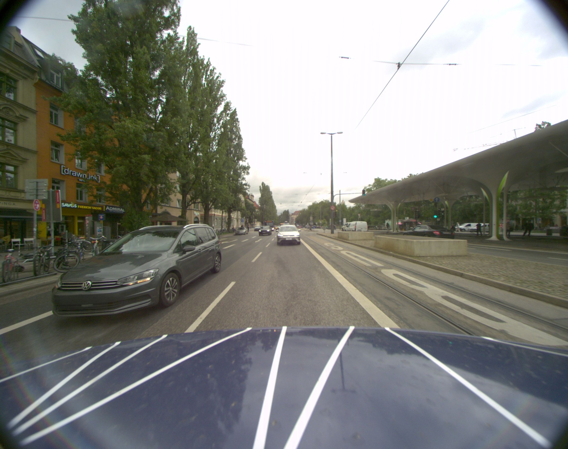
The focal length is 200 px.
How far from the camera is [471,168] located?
1652 cm

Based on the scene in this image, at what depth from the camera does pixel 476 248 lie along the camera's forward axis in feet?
39.5

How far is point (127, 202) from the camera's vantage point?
1617 cm

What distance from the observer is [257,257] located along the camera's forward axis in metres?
10.4

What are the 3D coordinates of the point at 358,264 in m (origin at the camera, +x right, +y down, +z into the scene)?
(2.84, 1.46, 7.73)

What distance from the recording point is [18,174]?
15.4m

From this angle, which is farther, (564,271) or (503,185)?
(503,185)

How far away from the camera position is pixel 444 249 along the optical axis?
307 inches

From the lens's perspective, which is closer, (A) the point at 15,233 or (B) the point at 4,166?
(B) the point at 4,166

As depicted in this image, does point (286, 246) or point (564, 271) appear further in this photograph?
point (286, 246)

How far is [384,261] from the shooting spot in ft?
27.8

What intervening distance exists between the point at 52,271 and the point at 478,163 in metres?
25.7

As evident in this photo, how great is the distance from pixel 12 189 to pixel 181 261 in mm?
21473

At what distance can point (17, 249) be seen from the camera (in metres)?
15.0

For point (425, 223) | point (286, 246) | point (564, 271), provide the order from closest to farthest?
point (564, 271) < point (286, 246) < point (425, 223)

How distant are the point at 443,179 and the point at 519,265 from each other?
24772mm

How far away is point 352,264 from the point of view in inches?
304

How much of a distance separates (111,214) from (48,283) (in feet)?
70.5

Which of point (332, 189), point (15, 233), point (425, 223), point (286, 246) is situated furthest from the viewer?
point (425, 223)

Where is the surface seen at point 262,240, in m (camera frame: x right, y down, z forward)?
(-2.48, 1.50, 21.53)

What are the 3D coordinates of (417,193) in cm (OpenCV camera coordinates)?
(2114, -534, 3194)

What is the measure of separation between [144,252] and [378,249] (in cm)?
1061

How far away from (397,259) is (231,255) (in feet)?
27.8
